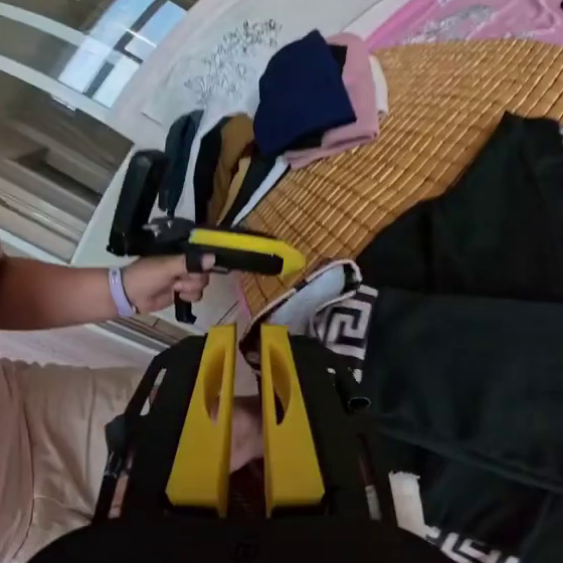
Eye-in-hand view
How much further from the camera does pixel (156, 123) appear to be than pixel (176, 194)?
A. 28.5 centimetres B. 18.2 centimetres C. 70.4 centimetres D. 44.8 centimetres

B

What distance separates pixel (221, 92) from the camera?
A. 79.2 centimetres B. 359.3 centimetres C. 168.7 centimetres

A

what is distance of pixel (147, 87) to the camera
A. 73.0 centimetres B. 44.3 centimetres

A

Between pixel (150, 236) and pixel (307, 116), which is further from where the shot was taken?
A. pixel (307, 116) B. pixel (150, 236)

A

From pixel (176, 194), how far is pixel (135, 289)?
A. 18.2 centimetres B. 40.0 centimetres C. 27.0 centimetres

B

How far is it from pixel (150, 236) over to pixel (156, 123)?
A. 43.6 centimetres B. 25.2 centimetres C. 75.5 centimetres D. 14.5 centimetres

C

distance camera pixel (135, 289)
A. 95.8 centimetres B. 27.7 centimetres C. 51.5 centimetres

B

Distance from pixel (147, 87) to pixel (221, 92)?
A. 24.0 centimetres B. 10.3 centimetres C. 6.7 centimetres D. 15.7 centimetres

A

